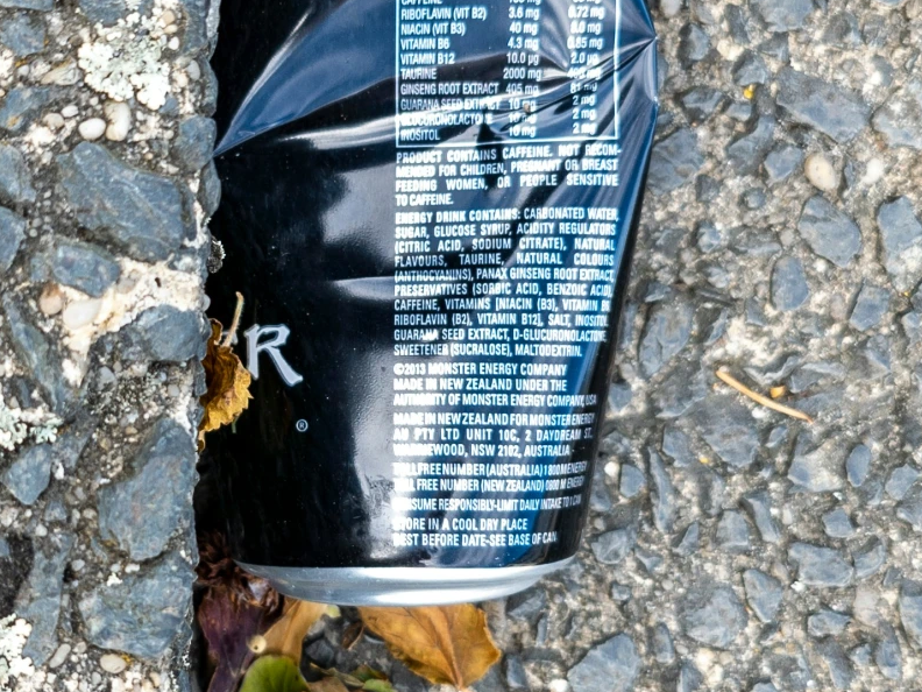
Input: Can you estimate how far the nutrition information label at (502, 164) is from the can's silver bottom rim at (406, 583)?
Output: 3.0 inches.
Input: Next: overall length of the can's silver bottom rim at (406, 583).
Output: 2.3 inches.
Input: In this picture, how far from the camera is the can's silver bottom rim at (406, 583)?
Output: 16.4 inches.
Input: What distance is the nutrition information label at (502, 164) from the camera at?
Output: 16.2 inches.
Input: How much distance separates the camera from the black energy drink can at (417, 147)?
Output: 16.1 inches.
